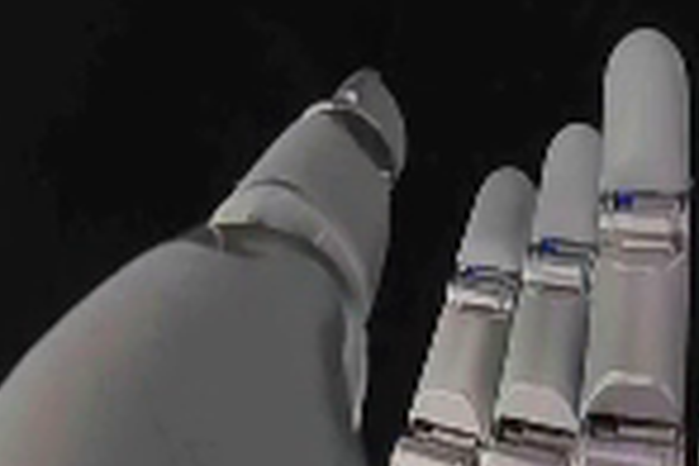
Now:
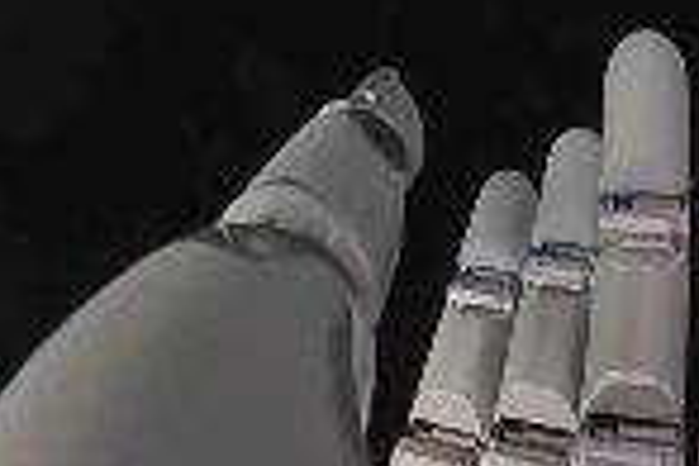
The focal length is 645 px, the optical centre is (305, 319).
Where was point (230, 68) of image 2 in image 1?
[247, 41]
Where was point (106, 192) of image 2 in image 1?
[123, 159]
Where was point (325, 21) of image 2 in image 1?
out of view
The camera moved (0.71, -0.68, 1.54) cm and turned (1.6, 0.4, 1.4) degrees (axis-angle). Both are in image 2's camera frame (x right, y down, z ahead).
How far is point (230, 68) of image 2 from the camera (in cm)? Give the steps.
In image 1: (247, 41)
Lens distortion: too large to triangulate
Depth by eye ≈ 65.6 cm
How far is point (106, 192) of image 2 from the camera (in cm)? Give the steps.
In image 1: (123, 159)
Lens distortion: too large to triangulate
Depth by eye ≈ 68.1 cm
